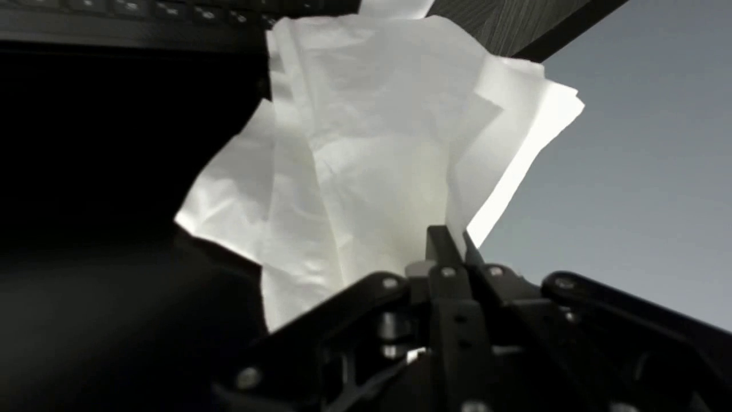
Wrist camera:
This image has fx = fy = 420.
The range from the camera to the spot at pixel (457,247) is 15 centimeters.
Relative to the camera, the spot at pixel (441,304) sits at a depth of 10 centimeters.
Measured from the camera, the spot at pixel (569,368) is 8 centimeters away.
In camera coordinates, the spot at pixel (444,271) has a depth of 13 centimeters.
